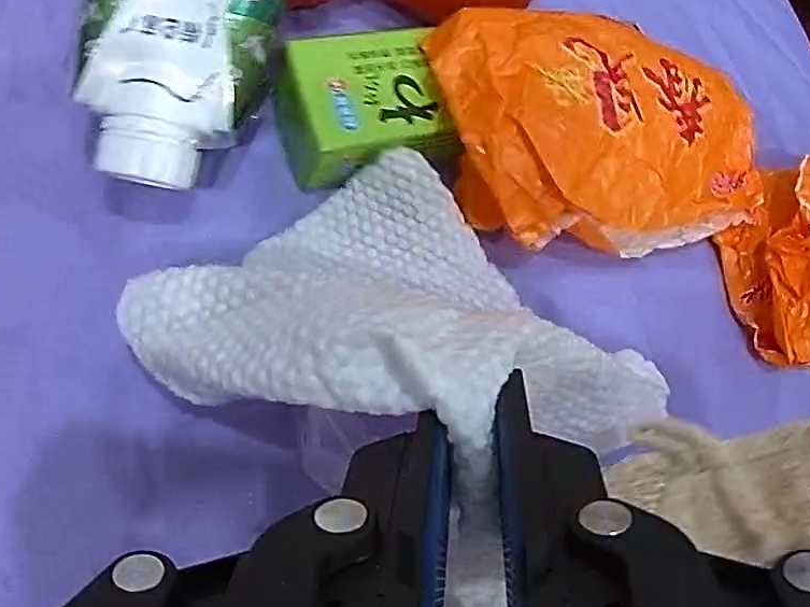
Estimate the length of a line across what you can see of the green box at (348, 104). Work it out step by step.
True size ~ 4.9 cm
Endpoints: (278, 121), (435, 84)
Apparent size = sqrt((435 - 278)**2 + (121 - 84)**2) = 161 px
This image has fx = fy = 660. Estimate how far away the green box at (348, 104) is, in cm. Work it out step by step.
Distance = focal length * true size / apparent size = 660 * 4.9 / 161 = 20.1 cm
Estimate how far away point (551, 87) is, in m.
0.20
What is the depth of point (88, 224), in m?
0.17
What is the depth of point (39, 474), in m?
0.13
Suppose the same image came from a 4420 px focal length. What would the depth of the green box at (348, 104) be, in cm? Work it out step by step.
Distance = focal length * true size / apparent size = 4420 * 4.9 / 161 = 134.5 cm
